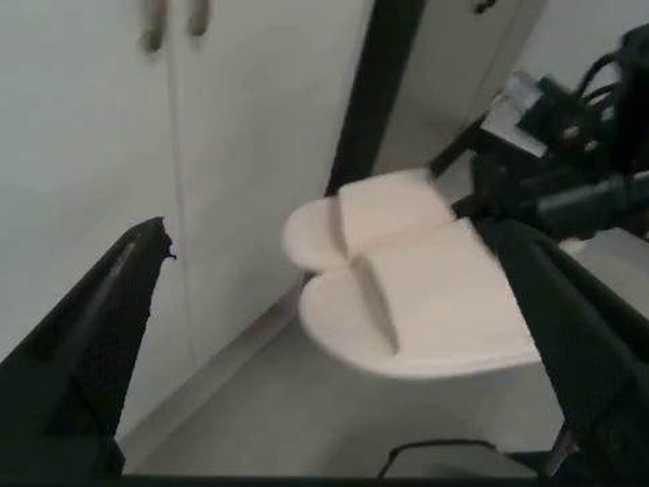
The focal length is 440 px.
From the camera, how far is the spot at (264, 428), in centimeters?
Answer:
roughly 84 centimeters
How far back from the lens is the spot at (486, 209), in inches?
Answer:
roughly 12 inches
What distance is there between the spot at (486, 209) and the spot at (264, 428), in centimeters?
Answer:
roughly 70 centimeters
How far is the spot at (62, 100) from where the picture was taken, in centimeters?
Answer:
roughly 28 centimeters
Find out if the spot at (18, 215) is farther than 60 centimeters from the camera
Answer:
nope
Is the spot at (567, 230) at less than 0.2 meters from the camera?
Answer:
nope
